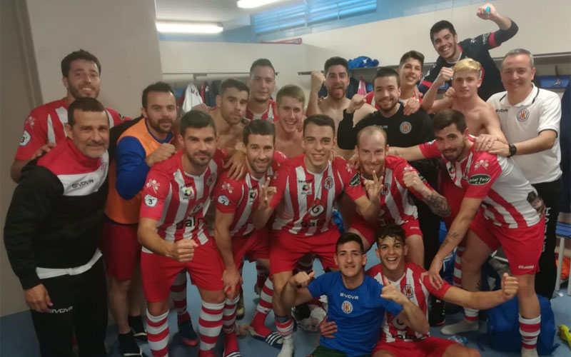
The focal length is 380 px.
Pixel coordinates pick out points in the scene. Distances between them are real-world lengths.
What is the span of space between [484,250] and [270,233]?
1447 millimetres

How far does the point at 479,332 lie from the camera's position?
2773 mm

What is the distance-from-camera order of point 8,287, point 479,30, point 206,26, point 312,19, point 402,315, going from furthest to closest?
point 206,26
point 312,19
point 479,30
point 8,287
point 402,315

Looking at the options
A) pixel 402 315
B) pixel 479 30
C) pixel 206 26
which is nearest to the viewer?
pixel 402 315

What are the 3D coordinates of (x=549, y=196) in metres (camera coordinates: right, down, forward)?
(1.80, 0.12, 2.62)

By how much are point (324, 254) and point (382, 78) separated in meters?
1.31

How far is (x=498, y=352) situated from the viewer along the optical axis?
2543 millimetres

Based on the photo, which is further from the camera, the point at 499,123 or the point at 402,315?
the point at 499,123

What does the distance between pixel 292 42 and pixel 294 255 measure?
5491 millimetres

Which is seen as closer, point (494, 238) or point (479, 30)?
point (494, 238)

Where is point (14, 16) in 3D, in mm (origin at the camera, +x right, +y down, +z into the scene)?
(-1881, -1123, 2670)

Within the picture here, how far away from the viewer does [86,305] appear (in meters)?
2.44

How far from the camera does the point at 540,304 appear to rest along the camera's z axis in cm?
250

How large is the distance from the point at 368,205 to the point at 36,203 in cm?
187

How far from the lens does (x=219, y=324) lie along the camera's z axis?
92.7 inches

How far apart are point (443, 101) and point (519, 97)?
1.56 ft

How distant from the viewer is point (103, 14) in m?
2.72

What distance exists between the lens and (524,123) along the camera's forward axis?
101 inches

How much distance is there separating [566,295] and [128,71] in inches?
154

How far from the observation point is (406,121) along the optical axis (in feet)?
9.16

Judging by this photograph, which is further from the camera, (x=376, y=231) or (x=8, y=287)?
(x=8, y=287)

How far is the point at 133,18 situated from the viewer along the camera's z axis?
111 inches

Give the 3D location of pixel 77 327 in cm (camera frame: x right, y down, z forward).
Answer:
(-135, 96, 249)
